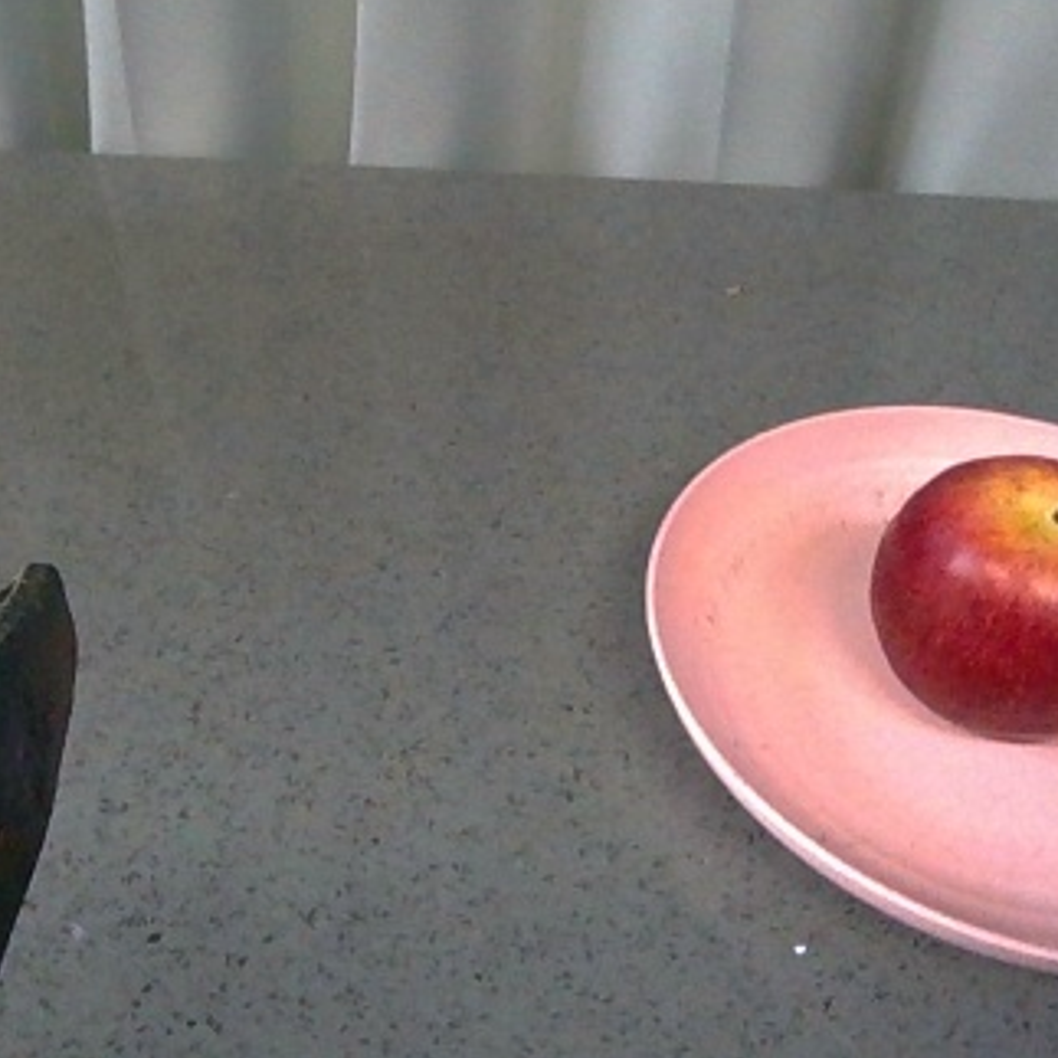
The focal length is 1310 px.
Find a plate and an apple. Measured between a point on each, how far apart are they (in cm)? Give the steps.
Plate: pixel (1017, 859), depth ≈ 35.2 cm
Apple: pixel (1010, 571), depth ≈ 35.5 cm
Gap in the image plane ≈ 7.8 cm
Depth gap = 35.5 − 35.2 = 0.3 cm
Total distance = √(gap in the image plane² + depth gap²) = √(7.8² + 0.3²) = 7.8 cm
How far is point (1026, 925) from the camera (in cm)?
33.2
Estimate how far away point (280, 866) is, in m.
0.355
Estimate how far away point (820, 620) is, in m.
0.428
